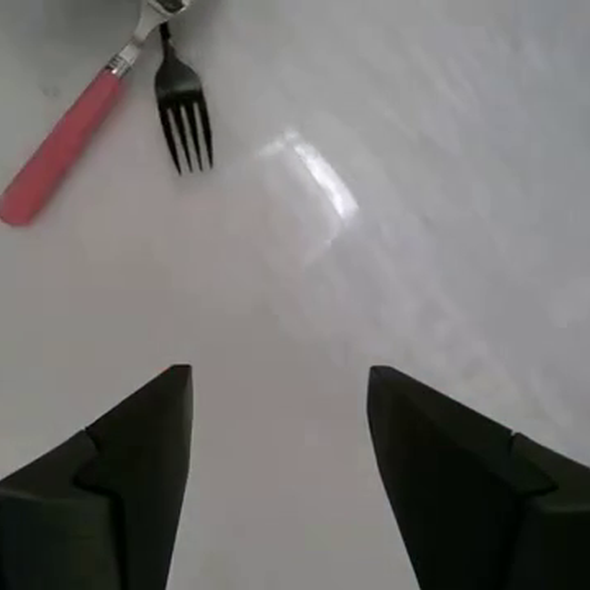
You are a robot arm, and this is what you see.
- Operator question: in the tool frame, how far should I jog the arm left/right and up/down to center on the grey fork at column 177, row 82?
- 40 mm left, 64 mm up
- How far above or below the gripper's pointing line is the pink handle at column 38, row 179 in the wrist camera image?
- 16 mm up
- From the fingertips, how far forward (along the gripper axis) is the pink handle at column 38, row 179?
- 191 mm
